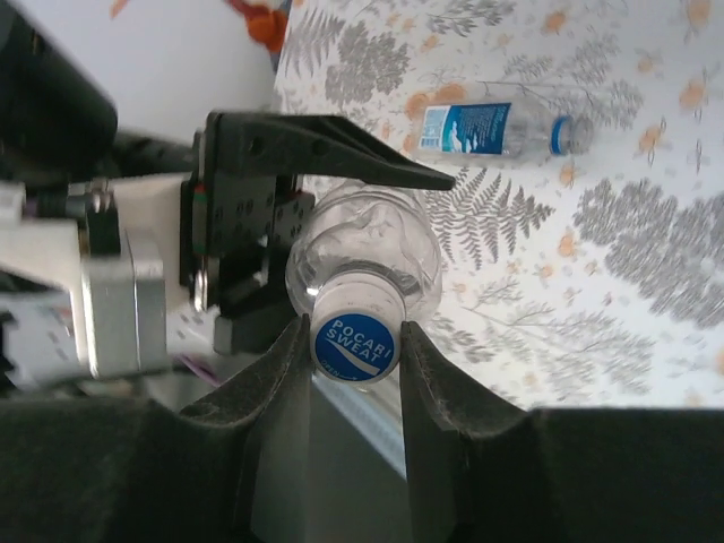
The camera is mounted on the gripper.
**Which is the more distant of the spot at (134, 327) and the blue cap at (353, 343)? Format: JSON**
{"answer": "spot at (134, 327)"}

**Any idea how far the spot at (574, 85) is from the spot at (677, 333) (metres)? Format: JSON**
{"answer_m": 0.208}

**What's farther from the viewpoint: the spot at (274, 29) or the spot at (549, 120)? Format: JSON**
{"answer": "spot at (274, 29)"}

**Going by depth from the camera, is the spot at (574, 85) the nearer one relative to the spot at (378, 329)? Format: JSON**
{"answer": false}

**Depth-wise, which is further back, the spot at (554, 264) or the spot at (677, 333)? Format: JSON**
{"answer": "spot at (554, 264)"}

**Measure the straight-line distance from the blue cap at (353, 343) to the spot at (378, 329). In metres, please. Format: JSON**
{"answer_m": 0.015}

